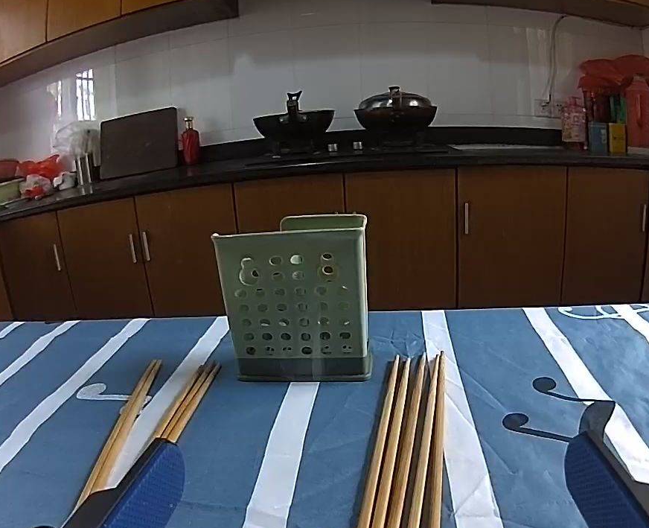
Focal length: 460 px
Query: Give me the depth of the spot at pixel (x=327, y=93). (Unit: metres)
Result: 2.01 m
Query: Depth check: which is nearer the camera, the spot at pixel (x=209, y=233) or the spot at pixel (x=9, y=137)?
Result: the spot at pixel (x=209, y=233)
Query: Which sits in front relative to the camera, the spot at pixel (x=10, y=162) or the spot at pixel (x=406, y=527)?
Result: the spot at pixel (x=406, y=527)
Query: What distance separates the spot at pixel (x=57, y=147) from the camera in metres?
Result: 2.06 m
Query: From this vantage point, how far off is the spot at pixel (x=223, y=35) in metres?
Result: 1.96 m
Query: How far would I have to move to get from the spot at pixel (x=57, y=147) to the spot at pixel (x=223, y=35) in a straight line in metres?
Result: 1.01 m
